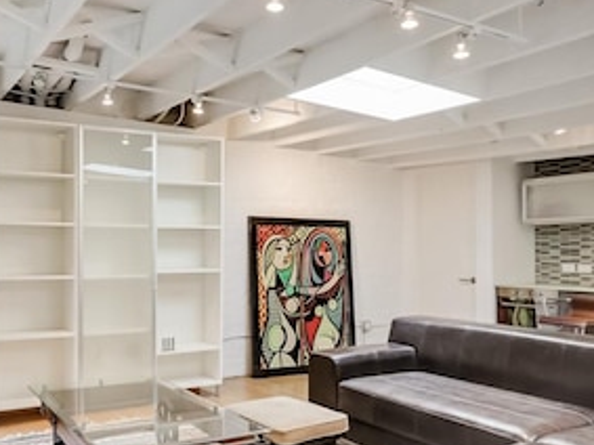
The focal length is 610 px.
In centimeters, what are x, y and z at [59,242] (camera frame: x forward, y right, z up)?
(492, -201, -17)

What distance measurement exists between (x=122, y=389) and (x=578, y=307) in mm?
5146

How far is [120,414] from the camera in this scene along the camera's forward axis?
3075 millimetres

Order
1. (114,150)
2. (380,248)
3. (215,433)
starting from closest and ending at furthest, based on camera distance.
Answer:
(215,433) < (114,150) < (380,248)

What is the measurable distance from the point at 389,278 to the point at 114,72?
451 cm

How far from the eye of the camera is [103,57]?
413 cm

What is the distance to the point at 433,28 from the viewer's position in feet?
10.5

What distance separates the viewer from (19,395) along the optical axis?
14.8 ft

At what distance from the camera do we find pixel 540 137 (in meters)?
6.16

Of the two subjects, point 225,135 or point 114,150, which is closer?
point 114,150

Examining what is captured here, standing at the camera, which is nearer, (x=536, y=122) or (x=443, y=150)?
(x=536, y=122)

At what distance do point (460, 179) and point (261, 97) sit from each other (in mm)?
3384

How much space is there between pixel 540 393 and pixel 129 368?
10.2 feet

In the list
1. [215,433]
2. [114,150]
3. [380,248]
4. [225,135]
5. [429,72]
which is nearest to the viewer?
[215,433]

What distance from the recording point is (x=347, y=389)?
3.81 m

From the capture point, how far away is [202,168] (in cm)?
571

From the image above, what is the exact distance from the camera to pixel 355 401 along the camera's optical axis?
3735 millimetres

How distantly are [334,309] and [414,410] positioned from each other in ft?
11.1

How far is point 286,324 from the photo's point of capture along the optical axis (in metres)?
6.34

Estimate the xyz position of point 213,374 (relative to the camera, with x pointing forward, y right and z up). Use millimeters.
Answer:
(5527, -794, -1419)

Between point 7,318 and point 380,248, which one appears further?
point 380,248

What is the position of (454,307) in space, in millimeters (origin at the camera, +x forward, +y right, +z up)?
(7343, 1799, -1011)

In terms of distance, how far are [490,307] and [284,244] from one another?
2500 mm
